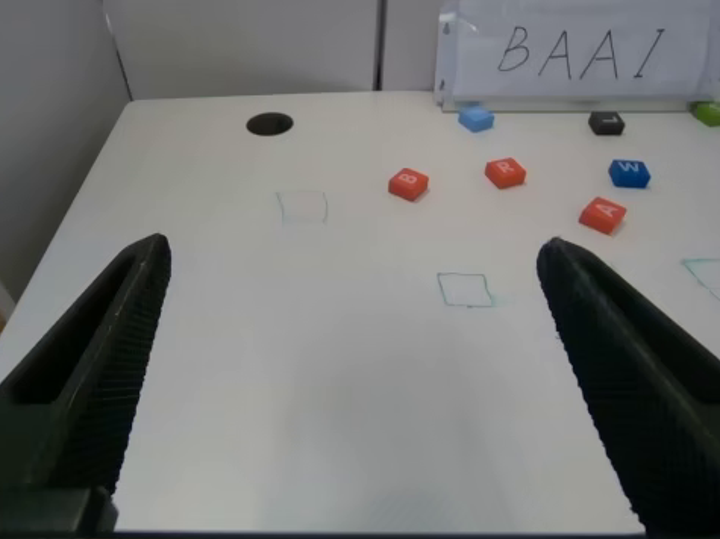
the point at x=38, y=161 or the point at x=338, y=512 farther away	The point at x=38, y=161.
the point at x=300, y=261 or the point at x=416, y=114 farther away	The point at x=416, y=114.
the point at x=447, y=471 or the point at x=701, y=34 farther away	The point at x=701, y=34.
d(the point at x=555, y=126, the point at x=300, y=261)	38.0 cm.
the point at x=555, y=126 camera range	61.8 cm.
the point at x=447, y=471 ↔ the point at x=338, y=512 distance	7.3 cm.
